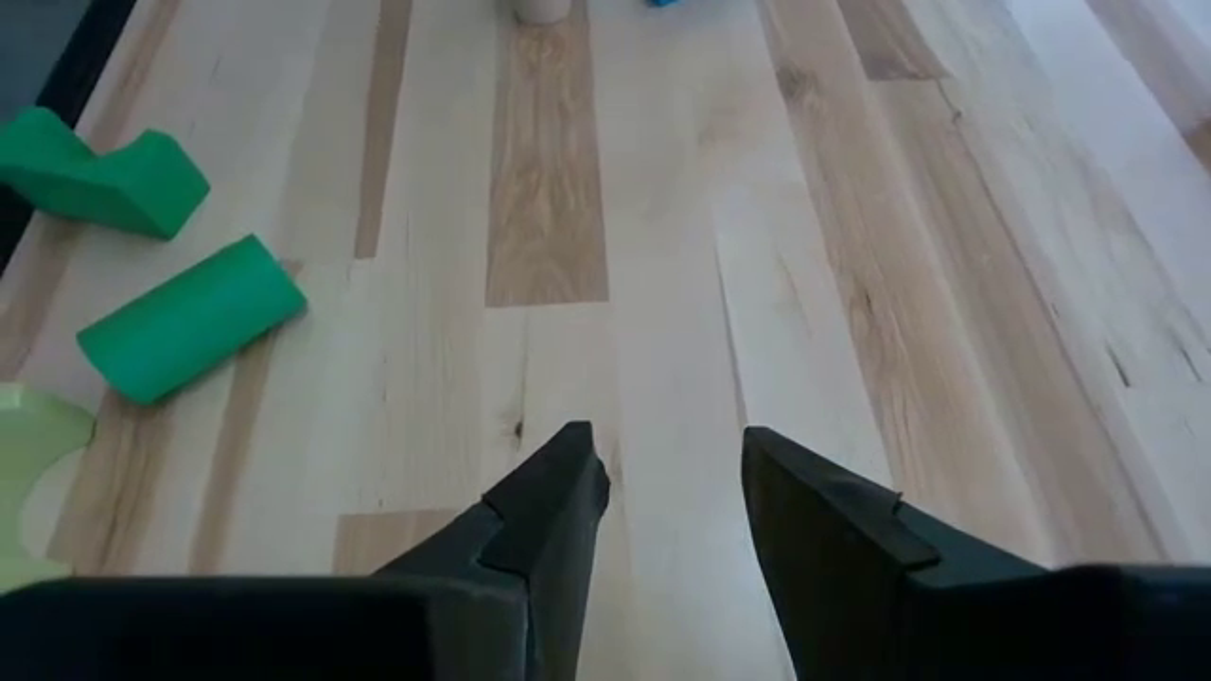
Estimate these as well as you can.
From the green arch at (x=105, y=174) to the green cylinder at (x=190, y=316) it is 7 centimeters.
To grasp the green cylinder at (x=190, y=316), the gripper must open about 3 centimeters.
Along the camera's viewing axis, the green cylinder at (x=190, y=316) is 20 centimeters out.
